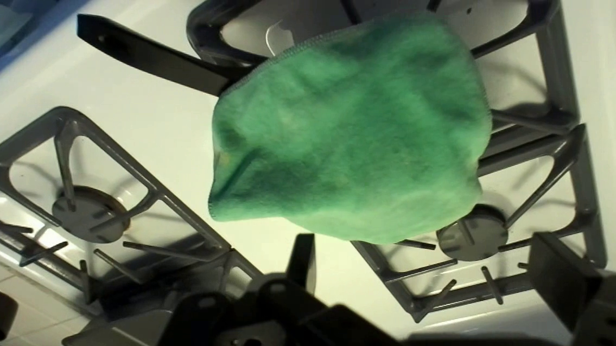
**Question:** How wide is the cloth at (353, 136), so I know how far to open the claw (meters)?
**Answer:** 0.175 m

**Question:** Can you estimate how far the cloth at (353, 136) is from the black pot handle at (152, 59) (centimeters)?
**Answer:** 13.9 cm

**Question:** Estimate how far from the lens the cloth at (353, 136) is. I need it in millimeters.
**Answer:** 237 mm

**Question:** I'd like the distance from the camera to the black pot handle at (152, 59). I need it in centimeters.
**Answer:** 25.4 cm

